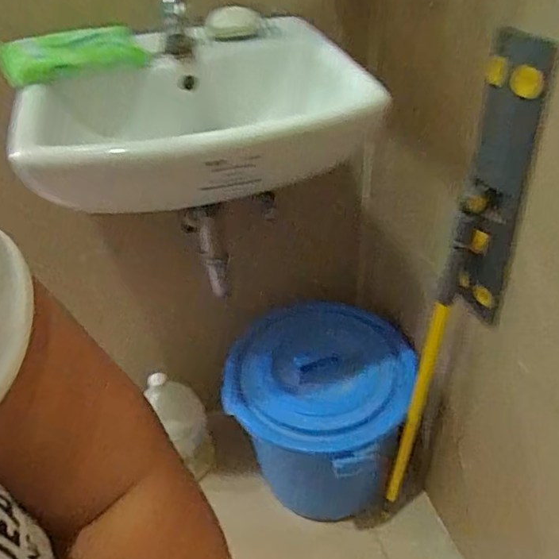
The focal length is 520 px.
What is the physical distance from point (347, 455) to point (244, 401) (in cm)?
20.6

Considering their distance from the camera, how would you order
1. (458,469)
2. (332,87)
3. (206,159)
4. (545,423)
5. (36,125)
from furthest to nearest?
(458,469) > (545,423) > (332,87) > (36,125) > (206,159)

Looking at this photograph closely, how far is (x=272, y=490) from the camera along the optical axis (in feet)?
3.757

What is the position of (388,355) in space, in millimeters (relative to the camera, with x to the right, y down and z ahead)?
(203, 142, 981)

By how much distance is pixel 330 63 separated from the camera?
27.30 inches

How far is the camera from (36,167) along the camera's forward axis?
1.757ft

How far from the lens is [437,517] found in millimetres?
1065

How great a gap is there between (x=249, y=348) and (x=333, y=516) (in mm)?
410

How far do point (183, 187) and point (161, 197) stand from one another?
38 mm

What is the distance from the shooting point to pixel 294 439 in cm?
90.8

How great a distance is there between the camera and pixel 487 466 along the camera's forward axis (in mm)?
989

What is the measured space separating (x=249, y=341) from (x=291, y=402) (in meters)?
0.160

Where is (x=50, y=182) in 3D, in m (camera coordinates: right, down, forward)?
(-0.244, -0.103, 0.547)

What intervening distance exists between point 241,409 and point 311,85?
570 millimetres

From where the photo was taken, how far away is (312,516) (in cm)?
112.9

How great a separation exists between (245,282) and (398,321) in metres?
0.314

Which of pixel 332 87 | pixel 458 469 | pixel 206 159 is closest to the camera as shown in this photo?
pixel 206 159

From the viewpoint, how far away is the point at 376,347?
99.2cm

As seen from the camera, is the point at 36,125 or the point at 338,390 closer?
the point at 36,125

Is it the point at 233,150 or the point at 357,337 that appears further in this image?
the point at 357,337

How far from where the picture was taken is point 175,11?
65.9 centimetres

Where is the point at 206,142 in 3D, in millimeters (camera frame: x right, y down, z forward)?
(-78, -144, 548)

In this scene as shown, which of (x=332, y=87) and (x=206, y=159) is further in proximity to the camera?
(x=332, y=87)
